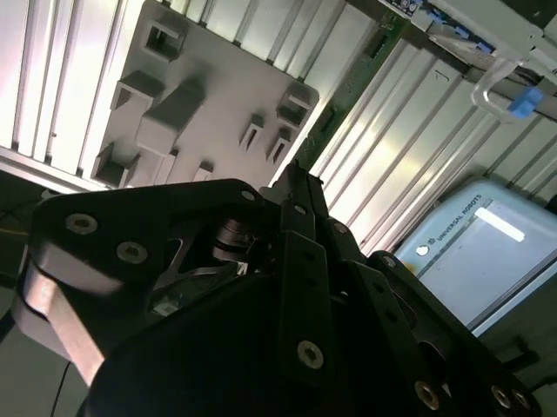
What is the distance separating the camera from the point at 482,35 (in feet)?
0.72

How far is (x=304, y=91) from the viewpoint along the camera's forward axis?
0.39 m

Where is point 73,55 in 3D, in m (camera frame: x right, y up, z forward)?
(-0.223, 0.165, 0.373)

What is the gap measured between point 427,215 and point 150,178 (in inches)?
14.56

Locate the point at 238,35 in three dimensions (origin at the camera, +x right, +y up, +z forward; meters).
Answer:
(-0.041, 0.181, 0.364)

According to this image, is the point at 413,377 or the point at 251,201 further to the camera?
the point at 251,201

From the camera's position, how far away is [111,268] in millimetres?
68

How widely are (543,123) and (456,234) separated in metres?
0.17

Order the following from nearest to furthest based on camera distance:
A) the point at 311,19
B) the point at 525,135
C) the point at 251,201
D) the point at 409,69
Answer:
the point at 251,201
the point at 311,19
the point at 409,69
the point at 525,135

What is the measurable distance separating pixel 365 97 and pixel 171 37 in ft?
0.72

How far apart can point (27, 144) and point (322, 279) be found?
1.568ft

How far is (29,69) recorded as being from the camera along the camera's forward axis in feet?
1.25

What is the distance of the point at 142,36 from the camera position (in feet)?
1.07

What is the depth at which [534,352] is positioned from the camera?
194.8cm

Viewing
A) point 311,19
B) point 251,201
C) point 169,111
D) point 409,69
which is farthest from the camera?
point 409,69

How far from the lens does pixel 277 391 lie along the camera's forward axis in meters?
0.06

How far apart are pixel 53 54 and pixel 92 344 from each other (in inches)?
16.53

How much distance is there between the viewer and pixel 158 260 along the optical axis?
0.08 metres

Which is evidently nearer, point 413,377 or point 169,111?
point 413,377

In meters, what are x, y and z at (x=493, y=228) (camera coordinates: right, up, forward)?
(0.294, -0.031, 0.465)

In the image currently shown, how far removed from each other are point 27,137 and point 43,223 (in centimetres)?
44.8

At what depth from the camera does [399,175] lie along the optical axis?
455 millimetres

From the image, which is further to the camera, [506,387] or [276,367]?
[506,387]
